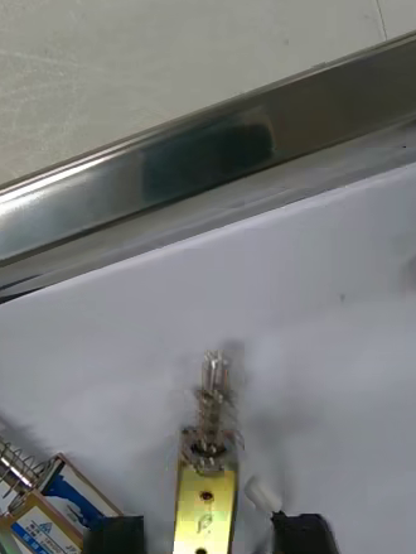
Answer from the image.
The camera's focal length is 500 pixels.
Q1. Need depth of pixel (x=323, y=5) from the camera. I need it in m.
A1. 0.105 meters.

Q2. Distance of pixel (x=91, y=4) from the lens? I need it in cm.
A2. 10.5 centimeters.

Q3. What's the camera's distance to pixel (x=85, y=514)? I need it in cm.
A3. 11.5 centimeters.

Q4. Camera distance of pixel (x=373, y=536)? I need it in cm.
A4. 12.8 centimeters.

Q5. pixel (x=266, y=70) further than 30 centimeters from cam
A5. No.

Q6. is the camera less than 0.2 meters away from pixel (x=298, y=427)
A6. Yes.

